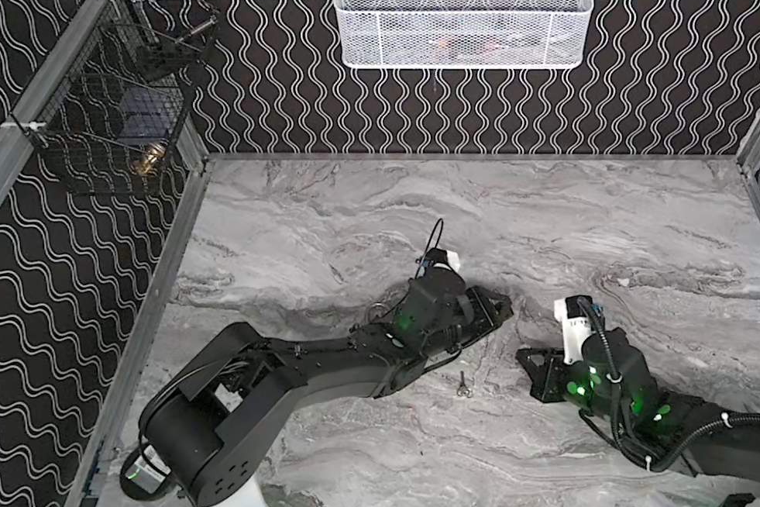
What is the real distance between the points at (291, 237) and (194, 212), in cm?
21.9
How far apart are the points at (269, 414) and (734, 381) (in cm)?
76.1
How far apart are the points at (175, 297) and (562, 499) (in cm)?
72.1
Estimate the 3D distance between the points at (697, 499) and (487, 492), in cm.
29.5
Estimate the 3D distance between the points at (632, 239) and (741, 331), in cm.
24.3
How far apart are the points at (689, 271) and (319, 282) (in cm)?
67.3
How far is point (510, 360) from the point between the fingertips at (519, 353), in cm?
8.4
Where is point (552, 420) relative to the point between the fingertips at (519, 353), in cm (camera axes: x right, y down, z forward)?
5.4, 10.8, 2.0
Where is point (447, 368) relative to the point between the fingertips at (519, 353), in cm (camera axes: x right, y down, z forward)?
-10.7, 4.1, 6.7
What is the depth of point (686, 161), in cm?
124.1
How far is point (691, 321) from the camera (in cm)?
99.1
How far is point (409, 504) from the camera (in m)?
0.812
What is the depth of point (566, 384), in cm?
75.8
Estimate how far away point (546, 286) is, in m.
1.036
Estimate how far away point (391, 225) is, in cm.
111.9
